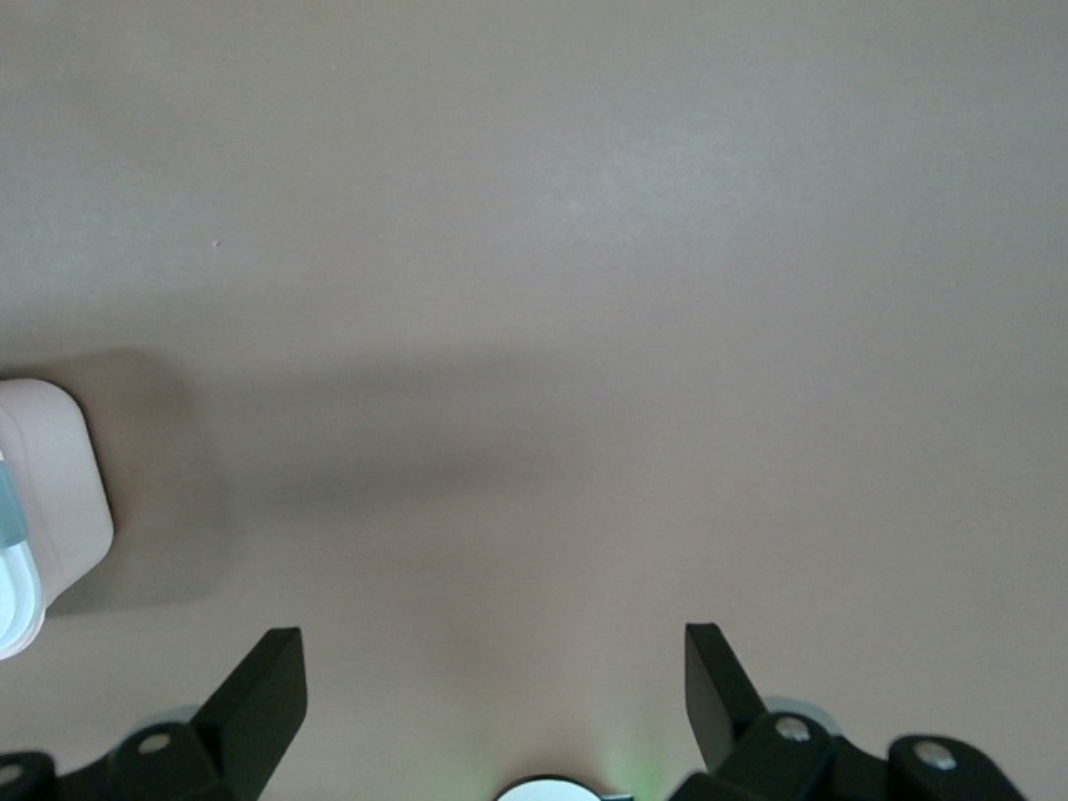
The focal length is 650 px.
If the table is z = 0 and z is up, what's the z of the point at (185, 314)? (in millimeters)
0
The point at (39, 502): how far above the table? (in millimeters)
113
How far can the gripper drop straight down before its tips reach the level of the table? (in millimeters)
454
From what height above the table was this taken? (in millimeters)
600
